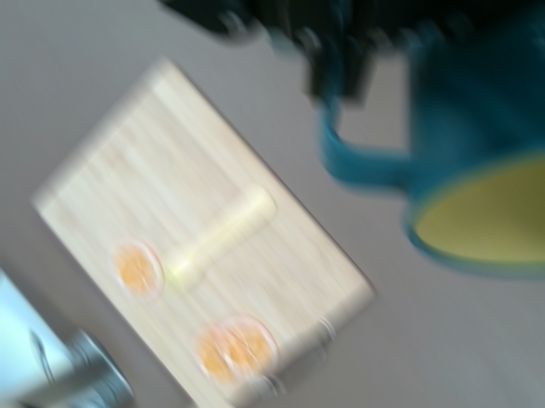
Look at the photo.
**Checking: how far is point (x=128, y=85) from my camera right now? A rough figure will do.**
0.55 m

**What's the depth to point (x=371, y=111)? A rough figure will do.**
0.47 m

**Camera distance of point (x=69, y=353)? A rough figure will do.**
0.57 m

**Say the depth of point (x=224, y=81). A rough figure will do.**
0.52 m

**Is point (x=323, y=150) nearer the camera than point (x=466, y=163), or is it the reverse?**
Point (x=466, y=163)

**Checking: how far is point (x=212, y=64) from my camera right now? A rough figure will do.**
0.52 m

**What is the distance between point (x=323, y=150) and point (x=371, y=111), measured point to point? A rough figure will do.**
0.36 m

